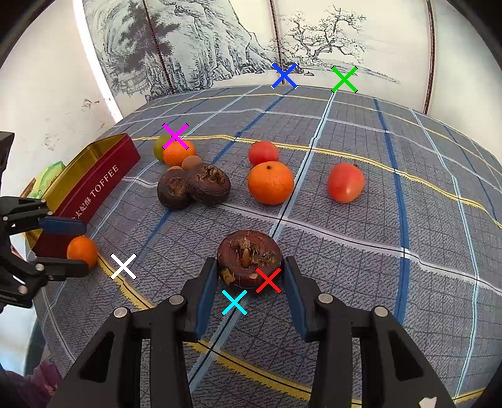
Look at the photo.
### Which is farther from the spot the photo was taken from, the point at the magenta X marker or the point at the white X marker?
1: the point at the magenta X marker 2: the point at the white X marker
1

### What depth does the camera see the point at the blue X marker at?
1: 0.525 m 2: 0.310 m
1

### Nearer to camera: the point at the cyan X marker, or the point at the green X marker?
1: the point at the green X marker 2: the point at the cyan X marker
2

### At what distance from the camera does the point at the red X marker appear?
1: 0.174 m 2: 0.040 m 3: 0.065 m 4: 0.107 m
4

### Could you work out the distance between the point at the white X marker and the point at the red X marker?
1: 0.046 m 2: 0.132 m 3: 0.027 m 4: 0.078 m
2

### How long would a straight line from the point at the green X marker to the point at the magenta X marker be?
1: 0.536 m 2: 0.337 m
1

